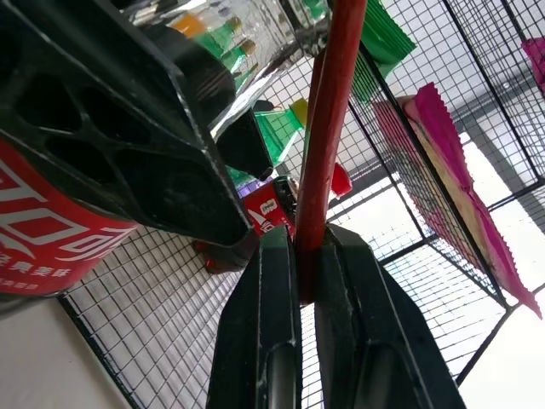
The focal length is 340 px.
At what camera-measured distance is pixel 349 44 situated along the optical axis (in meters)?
0.07

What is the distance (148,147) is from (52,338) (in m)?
0.13

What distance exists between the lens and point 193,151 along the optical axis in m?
0.06

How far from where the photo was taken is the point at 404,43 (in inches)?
8.57

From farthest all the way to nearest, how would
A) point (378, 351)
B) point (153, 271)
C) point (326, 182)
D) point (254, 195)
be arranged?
1. point (254, 195)
2. point (153, 271)
3. point (326, 182)
4. point (378, 351)

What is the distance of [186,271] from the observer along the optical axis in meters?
0.28

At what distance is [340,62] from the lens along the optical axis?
0.07 meters

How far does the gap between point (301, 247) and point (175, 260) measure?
211 mm

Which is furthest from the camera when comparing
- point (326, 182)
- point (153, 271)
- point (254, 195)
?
point (254, 195)

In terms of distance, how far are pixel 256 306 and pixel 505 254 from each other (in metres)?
0.21

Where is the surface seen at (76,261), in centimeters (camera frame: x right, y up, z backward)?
(-5.4, -1.6, -9.3)

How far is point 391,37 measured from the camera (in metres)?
0.22

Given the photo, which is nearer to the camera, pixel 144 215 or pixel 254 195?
pixel 144 215

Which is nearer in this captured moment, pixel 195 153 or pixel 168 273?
pixel 195 153

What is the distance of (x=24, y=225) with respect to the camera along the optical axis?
77mm

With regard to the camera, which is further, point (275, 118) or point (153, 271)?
point (275, 118)

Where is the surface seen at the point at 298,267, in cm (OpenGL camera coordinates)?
(0.7, -1.6, -8.4)

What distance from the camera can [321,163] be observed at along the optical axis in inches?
3.12

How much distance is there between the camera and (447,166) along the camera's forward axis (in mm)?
216

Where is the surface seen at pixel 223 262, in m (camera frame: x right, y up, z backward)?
(-0.044, -0.055, -0.327)

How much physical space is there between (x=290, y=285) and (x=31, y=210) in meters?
0.06

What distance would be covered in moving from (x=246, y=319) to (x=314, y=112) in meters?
0.05

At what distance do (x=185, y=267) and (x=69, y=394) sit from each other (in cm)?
14.0
